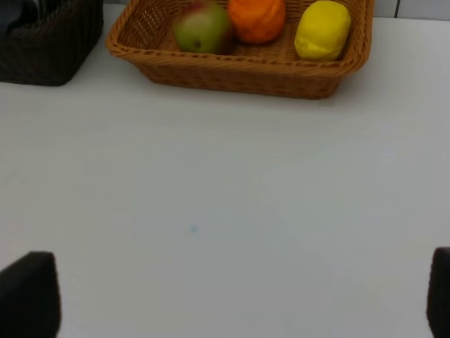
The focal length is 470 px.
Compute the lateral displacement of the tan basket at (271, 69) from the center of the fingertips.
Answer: Maybe 39 mm right.
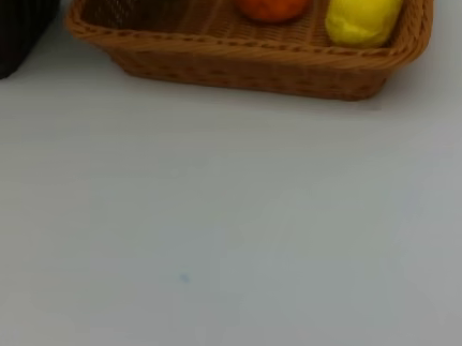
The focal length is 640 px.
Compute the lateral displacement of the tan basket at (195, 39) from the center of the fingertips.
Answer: Maybe 27 mm left.
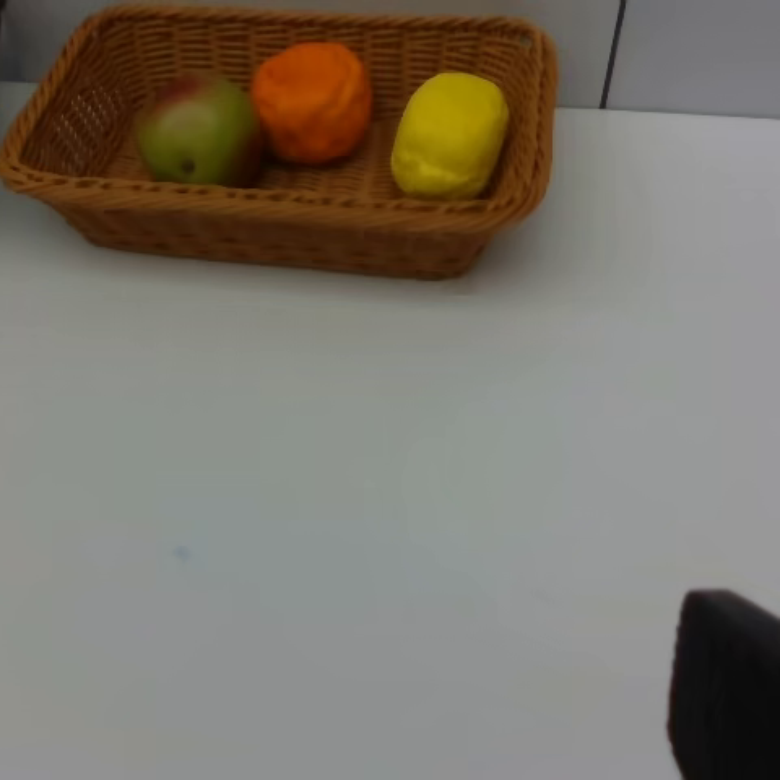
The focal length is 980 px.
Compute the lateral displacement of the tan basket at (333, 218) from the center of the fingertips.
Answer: Maybe 35 mm right.
